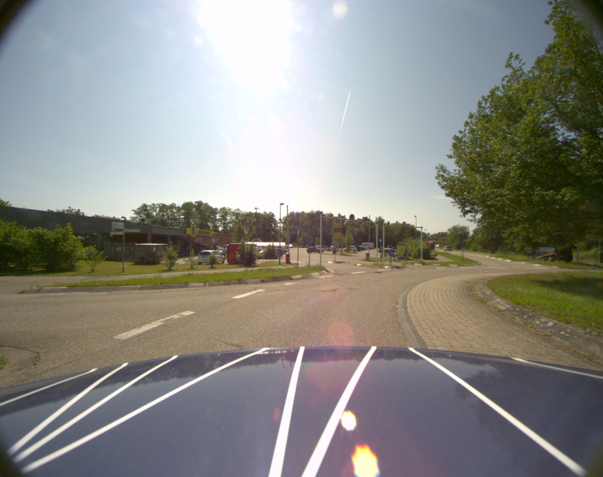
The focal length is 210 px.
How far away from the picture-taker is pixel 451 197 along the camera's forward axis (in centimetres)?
1144

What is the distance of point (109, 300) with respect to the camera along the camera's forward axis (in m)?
6.86

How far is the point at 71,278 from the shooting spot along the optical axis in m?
11.8

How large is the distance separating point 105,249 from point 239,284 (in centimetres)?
2797

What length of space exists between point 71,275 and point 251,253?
1149 centimetres

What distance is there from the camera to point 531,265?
22.1 metres

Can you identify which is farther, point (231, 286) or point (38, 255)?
point (38, 255)

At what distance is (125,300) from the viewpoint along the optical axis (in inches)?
270

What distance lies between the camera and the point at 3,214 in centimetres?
2558

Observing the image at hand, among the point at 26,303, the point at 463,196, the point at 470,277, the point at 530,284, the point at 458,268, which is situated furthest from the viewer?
the point at 458,268

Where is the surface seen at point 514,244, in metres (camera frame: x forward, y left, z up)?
(47.95, -47.83, -0.86)

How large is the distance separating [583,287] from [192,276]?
1704 centimetres

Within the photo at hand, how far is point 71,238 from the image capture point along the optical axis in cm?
1466

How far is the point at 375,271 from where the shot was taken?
15297mm

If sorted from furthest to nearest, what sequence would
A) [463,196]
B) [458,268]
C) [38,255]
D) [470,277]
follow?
[458,268] > [38,255] > [470,277] > [463,196]

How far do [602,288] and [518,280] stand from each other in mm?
2168

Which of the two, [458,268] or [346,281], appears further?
[458,268]

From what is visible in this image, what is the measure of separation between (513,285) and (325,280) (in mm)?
7467

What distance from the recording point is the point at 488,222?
1011cm

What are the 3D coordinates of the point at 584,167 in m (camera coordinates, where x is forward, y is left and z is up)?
(5.73, -7.63, 1.98)

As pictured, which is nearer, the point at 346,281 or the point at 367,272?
the point at 346,281

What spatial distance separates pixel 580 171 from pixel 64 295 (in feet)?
54.0

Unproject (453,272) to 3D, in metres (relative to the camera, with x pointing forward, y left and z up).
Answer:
(15.59, -11.12, -2.29)
